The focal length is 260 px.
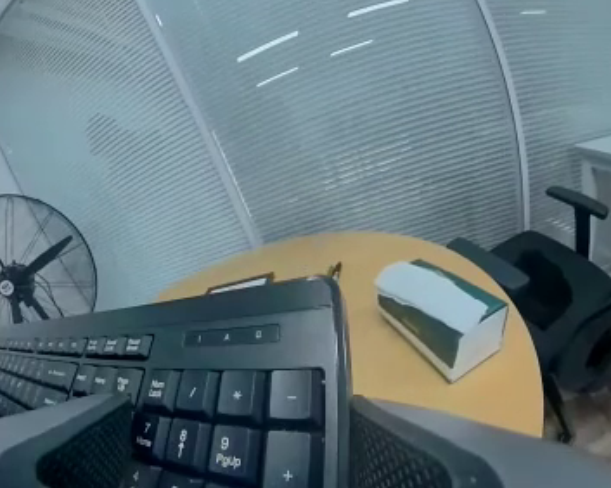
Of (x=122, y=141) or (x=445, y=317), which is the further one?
(x=122, y=141)

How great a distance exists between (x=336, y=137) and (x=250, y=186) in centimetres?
33.3

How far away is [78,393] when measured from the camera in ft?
0.24

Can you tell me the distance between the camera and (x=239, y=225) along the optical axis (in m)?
0.97

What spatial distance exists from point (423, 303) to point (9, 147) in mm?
1695

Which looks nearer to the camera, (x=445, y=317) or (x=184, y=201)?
(x=445, y=317)

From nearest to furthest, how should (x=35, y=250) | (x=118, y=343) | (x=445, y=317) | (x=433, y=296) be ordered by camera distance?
(x=118, y=343) → (x=445, y=317) → (x=433, y=296) → (x=35, y=250)

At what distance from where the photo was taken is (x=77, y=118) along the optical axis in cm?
74.8

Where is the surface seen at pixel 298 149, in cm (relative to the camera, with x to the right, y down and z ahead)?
(-1.5, -31.3, 86.4)

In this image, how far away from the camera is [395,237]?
0.66 meters

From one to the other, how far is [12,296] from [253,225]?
101.6 cm

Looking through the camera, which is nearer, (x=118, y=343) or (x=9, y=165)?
(x=118, y=343)

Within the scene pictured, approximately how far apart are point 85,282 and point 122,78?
842mm

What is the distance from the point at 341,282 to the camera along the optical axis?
0.54 m

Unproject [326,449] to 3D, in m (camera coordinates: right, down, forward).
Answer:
(0.009, 0.057, 0.062)

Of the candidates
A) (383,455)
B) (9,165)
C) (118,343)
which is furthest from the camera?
(9,165)

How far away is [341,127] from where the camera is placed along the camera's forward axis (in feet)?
2.75

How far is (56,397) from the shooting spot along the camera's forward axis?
7.2 centimetres

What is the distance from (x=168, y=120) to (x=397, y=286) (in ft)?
2.94

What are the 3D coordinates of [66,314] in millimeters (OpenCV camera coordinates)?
(-1014, 295, 794)

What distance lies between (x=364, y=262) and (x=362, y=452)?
536 millimetres

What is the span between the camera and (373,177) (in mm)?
902

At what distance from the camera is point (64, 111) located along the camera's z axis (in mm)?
727
